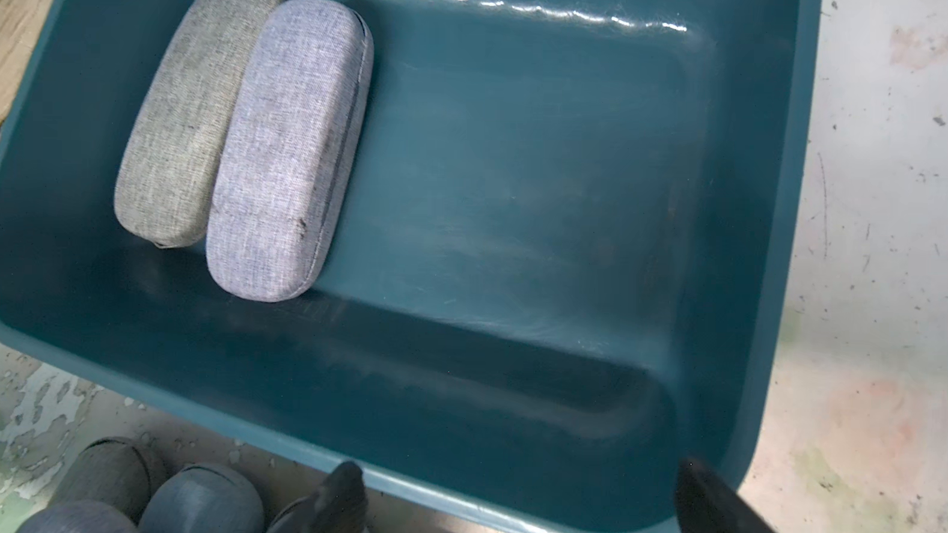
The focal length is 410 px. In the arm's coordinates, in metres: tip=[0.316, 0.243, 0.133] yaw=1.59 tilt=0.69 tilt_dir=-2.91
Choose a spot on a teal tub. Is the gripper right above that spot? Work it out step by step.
Teal tub: at (526, 340)
Where the gripper would land: (546, 397)
Error right in the image ≈ -0.009 m
Error up in the image ≈ 0.026 m
Image right, in the arm's axes = (cos(yaw), sin(yaw)) = (cos(1.59), sin(1.59)) = (-0.019, 1.000)
Image up, in the arm's axes = (-sin(yaw), cos(yaw)) = (-1.000, -0.019)
Move = error right × image right + error up × image up = -0.009 × (-0.019, 1.000) + 0.026 × (-1.000, -0.019) = (-0.026, -0.009) m
New position = tip + move = (0.316, 0.243) + (-0.026, -0.009) = (0.290, 0.234) m
Distance to move = √((-0.026)² + (-0.009)²) = 0.028 m
Lined up (within 0.02 m)? 0.028 ≥ 0.02, so no
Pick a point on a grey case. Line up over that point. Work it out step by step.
Grey case: at (294, 132)
Where the gripper would land: (546, 397)
Error right in the image ≈ -0.125 m
Error up in the image ≈ 0.123 m
Image right, in the arm's axes = (cos(yaw), sin(yaw)) = (cos(1.59), sin(1.59)) = (-0.019, 1.000)
Image up, in the arm's axes = (-sin(yaw), cos(yaw)) = (-1.000, -0.019)
Move = error right × image right + error up × image up = -0.125 × (-0.019, 1.000) + 0.123 × (-1.000, -0.019) = (-0.121, -0.127) m
New position = tip + move = (0.316, 0.243) + (-0.121, -0.127) = (0.195, 0.116) m
Distance to move = √((-0.121)² + (-0.127)²) = 0.175 m
Lined up before the move (within 0.02 m)? 0.175 ≥ 0.02, so no
